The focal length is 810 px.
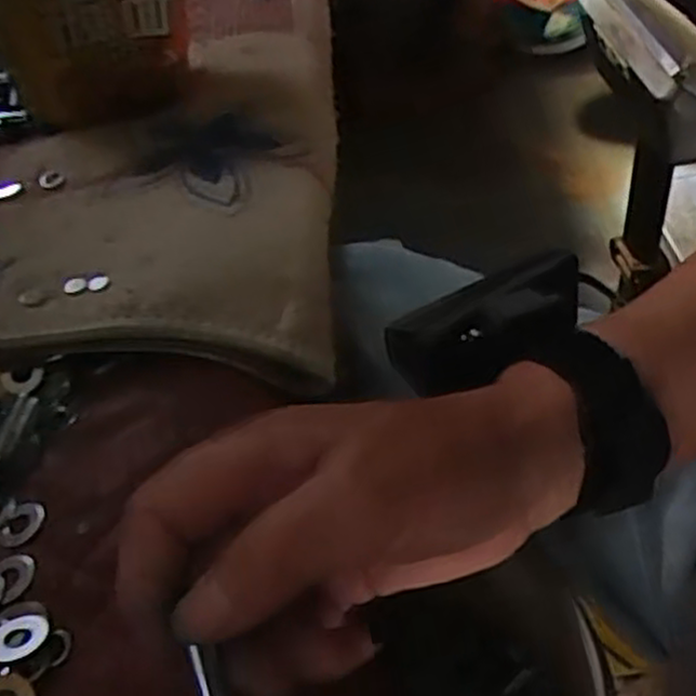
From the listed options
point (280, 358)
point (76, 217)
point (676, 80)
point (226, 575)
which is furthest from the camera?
point (676, 80)

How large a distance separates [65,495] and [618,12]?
640 millimetres

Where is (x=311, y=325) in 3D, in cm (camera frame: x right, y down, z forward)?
(-1.7, -1.1, 41.2)

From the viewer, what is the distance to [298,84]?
59.8 centimetres

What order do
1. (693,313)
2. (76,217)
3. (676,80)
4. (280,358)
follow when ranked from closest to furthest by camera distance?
(693,313)
(280,358)
(76,217)
(676,80)

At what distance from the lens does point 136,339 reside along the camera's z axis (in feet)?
1.29

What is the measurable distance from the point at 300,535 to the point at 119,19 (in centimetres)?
41.5

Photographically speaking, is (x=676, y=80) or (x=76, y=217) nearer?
(x=76, y=217)

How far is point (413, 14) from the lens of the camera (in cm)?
135.0

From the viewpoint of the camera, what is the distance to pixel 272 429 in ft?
0.77

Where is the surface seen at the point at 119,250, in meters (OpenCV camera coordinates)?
(-0.117, -0.050, 0.438)

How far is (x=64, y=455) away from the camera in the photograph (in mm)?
374

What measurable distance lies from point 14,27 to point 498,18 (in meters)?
1.03

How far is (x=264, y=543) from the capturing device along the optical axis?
0.693ft

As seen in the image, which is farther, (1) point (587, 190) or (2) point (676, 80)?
(1) point (587, 190)

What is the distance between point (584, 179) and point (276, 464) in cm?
116.3

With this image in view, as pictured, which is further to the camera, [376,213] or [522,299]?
[376,213]

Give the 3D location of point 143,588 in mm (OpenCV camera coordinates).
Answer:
(-55, 65, 219)

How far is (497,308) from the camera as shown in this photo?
0.27 meters

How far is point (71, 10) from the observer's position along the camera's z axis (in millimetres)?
502

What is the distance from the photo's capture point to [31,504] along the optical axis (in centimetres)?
36.2

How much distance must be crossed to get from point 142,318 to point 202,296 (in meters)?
0.03

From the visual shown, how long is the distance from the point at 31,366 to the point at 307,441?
0.23m
